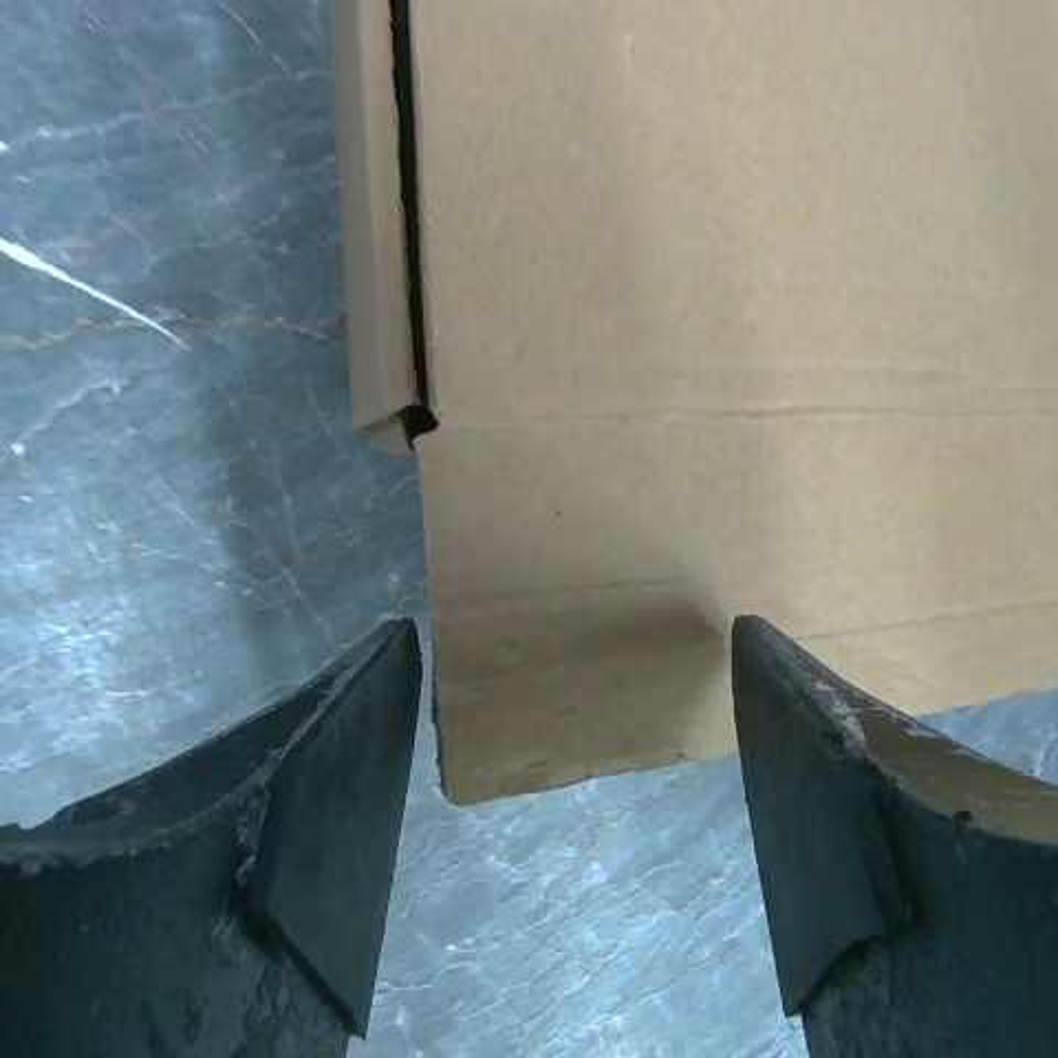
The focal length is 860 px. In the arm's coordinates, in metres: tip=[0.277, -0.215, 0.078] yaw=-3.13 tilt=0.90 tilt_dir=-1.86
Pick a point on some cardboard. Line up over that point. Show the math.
Cardboard: pixel (851, 318)
Spot straight below the gripper: (564, 638)
Error right in the picture ≈ 0.058 m
Error up in the picture ≈ 0.058 m
Picture right, in the arm's axes = (cos(yaw), sin(yaw)) = (cos(-3.13), sin(-3.13)) = (-1.000, -0.012)
Picture up, in the arm's axes = (-sin(yaw), cos(yaw)) = (0.012, -1.000)
Move = error right * picture right + error up * picture up = 0.058 * (-1.000, -0.012) + 0.058 * (0.012, -1.000) = (-0.057, -0.059) m
New position = tip + move = (0.277, -0.215) + (-0.057, -0.059) = (0.220, -0.274) m
Length of the move = sqrt((-0.057)^2 + (-0.059)^2) = 0.082 m
Lined up before moving (within 0.02 m)? 0.082 >= 0.02, so no
